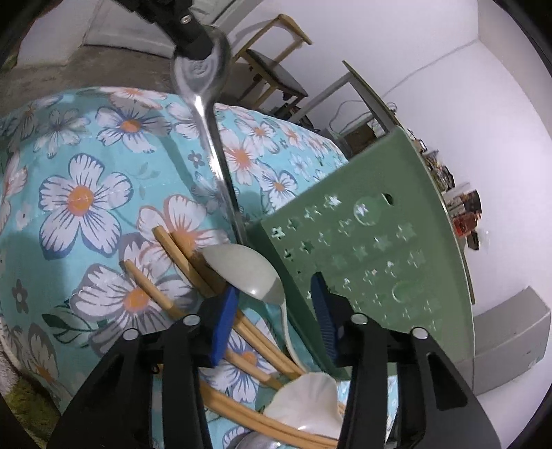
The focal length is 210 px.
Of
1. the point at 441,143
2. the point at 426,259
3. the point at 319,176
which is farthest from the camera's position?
the point at 441,143

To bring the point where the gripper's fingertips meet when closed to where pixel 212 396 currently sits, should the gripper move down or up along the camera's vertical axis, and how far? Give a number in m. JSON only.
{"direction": "down", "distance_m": 0.075}

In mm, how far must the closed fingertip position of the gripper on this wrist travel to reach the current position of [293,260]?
39

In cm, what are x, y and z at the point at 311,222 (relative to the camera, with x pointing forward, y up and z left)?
(14.7, 0.4, -2.7)

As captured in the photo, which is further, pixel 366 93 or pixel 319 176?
pixel 366 93

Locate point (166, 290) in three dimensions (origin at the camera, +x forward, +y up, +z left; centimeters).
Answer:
(12.3, -4.1, 7.1)

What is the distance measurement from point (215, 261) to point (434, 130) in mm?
2296

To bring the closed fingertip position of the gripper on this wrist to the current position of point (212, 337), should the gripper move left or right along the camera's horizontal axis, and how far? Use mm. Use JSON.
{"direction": "left", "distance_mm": 24}

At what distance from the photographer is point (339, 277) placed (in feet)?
0.482

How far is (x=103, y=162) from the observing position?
4.60 inches

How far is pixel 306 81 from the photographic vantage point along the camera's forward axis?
4.466 feet

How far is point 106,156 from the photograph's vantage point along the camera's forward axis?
0.394ft

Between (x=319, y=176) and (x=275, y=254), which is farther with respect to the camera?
(x=319, y=176)

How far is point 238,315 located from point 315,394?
11.0 cm

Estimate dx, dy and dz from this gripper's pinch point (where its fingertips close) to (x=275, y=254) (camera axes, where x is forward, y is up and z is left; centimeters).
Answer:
(4.4, 1.5, 0.0)

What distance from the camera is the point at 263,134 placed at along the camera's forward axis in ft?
0.959

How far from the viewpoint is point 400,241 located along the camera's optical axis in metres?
0.116

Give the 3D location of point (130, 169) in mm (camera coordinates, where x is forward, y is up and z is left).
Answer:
(134, 46, 111)

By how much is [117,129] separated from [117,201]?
0.244 ft

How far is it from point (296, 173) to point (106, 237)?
10.49 inches

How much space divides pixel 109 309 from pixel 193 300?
0.060 m

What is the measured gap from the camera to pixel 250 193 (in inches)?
8.72

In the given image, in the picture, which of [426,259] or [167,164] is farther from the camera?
[167,164]

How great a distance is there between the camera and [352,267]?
0.457ft

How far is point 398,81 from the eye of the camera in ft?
5.097

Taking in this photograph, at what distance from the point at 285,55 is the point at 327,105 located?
2.626ft

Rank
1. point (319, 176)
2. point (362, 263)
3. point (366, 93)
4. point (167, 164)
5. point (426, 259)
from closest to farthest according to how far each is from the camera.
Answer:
point (426, 259) < point (362, 263) < point (167, 164) < point (319, 176) < point (366, 93)
